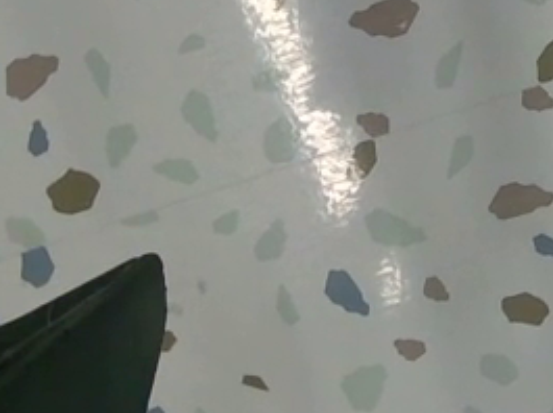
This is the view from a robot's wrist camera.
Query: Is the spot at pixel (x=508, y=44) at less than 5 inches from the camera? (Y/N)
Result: N
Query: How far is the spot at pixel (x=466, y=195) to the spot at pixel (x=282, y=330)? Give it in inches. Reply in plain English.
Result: Straight-line distance, the spot at pixel (x=466, y=195) to the spot at pixel (x=282, y=330): 3.2 inches.
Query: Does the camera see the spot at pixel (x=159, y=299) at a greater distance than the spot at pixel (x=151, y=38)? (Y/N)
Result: N
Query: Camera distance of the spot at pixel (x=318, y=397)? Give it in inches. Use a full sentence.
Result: The camera is separated from the spot at pixel (x=318, y=397) by 11.7 inches.
